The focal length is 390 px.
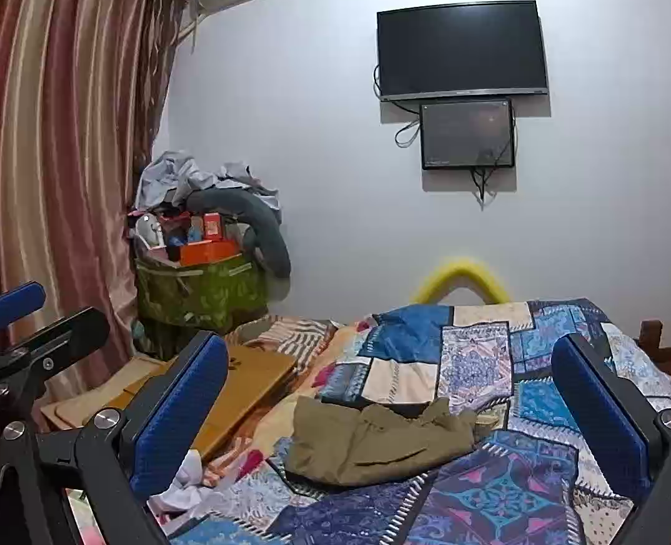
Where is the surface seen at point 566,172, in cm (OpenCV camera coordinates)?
(100.1, -42.0, 141.9)

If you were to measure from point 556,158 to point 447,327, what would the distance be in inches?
40.29

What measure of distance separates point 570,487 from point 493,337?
0.51 meters

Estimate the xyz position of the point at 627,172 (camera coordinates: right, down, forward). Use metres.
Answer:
(1.282, -0.418, 1.303)

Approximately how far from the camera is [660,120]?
46.17 inches

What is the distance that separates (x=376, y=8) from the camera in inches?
60.50

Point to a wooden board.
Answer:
[230, 397]

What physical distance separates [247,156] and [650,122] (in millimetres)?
2043

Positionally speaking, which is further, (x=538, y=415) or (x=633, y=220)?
(x=633, y=220)

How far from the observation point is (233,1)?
5.945 feet

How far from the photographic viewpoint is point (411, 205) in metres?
1.72

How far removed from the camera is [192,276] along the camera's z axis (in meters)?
1.69

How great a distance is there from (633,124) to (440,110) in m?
0.91

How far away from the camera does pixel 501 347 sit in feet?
2.84

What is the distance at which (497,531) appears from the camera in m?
0.34

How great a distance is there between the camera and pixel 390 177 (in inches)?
68.03

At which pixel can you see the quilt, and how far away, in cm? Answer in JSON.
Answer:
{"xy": [493, 504], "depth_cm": 39.5}

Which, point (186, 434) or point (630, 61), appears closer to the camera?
point (186, 434)
